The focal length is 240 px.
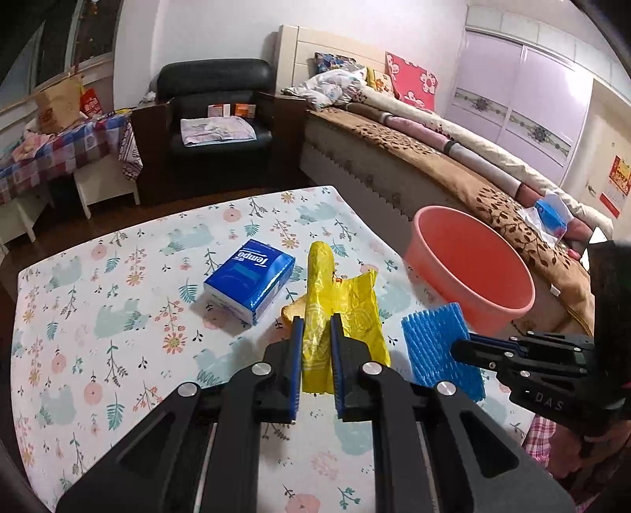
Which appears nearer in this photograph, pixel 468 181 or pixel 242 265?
pixel 242 265

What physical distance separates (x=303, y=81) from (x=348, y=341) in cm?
192.6

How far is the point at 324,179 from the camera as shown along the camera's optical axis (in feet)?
3.88

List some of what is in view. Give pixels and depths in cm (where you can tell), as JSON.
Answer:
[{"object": "crumpled yellow plastic bag", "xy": [338, 299], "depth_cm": 14.4}, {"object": "bed", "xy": [434, 157], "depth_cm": 72.6}, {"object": "floral tablecloth", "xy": [118, 315], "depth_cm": 16.8}, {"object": "blue Tempo tissue pack", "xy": [250, 278], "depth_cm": 19.9}, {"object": "black armchair", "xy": [215, 80], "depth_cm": 113.8}, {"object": "checked side table", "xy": [59, 150]}]

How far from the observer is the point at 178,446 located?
0.128ft

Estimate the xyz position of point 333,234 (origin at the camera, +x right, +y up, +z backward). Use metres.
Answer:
(0.022, 0.033, -0.309)

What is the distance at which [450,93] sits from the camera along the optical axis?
2175 mm

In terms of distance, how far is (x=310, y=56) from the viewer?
1324 mm

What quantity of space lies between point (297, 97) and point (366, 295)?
1.29 m

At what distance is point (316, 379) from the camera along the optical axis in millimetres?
98

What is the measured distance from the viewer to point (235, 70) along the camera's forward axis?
1.18 m

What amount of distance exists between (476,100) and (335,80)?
2152mm

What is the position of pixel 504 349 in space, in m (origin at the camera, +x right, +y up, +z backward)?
(0.130, -0.061, -0.122)

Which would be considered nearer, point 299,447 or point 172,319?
point 299,447

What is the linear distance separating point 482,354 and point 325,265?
0.419 feet

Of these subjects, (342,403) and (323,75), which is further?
(323,75)

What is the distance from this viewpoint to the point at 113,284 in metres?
0.19

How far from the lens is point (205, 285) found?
19.1 centimetres
